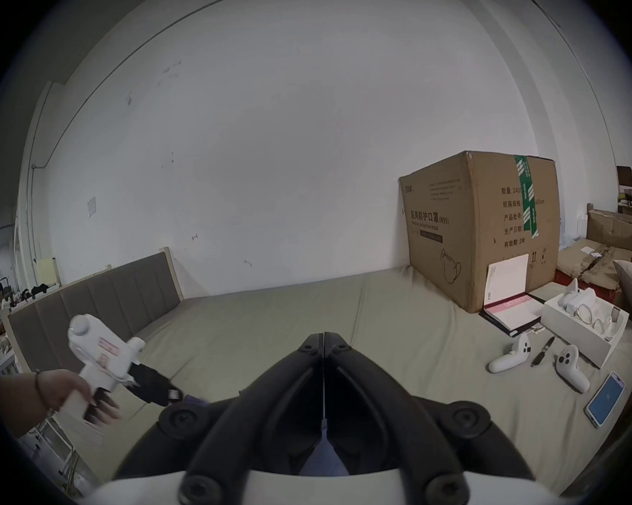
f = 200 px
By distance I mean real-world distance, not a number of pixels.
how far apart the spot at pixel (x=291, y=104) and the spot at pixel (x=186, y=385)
About 1363 mm.
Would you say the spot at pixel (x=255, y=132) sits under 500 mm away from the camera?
No.
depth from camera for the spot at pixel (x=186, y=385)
About 412 mm.
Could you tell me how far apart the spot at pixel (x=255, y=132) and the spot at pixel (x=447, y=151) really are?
About 1139 mm.
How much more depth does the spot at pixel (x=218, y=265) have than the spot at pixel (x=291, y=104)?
About 219 mm.
